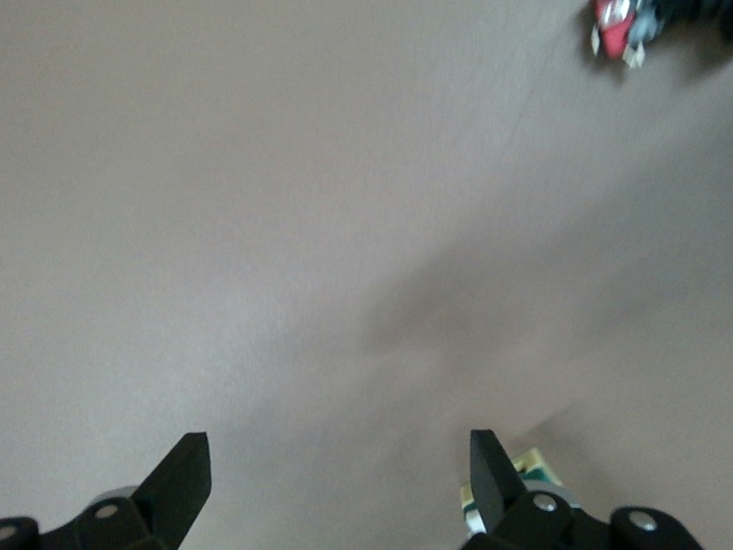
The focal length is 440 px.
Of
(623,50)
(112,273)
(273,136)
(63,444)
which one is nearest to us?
(623,50)

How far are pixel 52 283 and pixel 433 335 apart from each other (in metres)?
0.22

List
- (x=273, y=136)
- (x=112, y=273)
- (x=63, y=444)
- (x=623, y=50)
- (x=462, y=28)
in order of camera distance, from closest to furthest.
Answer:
(x=623, y=50)
(x=462, y=28)
(x=273, y=136)
(x=112, y=273)
(x=63, y=444)

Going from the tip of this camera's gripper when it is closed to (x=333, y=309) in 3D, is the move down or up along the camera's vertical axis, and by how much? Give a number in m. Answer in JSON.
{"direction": "up", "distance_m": 0.043}

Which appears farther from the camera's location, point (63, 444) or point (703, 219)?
point (63, 444)

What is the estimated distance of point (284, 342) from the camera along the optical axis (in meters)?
0.23

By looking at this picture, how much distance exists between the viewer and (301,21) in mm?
211

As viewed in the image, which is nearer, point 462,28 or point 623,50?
point 623,50

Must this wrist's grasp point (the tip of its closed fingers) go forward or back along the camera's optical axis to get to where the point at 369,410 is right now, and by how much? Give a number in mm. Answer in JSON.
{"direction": "forward", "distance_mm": 67}

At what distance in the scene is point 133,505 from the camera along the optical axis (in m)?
0.11

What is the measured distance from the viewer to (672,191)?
0.633 feet

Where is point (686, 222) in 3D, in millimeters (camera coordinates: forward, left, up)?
(194, -140, 24)

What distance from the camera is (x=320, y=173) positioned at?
0.22 metres

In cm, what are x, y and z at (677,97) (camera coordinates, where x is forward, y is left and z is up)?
(18.6, -13.1, 7.6)

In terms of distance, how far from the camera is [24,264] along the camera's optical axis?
253mm

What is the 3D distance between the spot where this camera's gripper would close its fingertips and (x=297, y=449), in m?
0.09

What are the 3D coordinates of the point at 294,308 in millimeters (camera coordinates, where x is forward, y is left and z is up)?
(230, 38, -17)

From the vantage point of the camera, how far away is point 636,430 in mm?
209

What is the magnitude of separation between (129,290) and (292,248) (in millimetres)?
98

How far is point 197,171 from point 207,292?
6.4 centimetres

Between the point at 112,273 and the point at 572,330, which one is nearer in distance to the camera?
the point at 572,330

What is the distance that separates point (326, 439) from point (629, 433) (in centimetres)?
15.0

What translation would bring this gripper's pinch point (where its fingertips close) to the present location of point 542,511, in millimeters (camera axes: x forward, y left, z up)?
(-64, -50, 6)

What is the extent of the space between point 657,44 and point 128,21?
9.72 inches

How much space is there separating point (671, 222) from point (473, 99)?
0.342 ft

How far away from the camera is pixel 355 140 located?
0.21 m

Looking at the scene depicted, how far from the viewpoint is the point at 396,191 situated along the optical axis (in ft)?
0.70
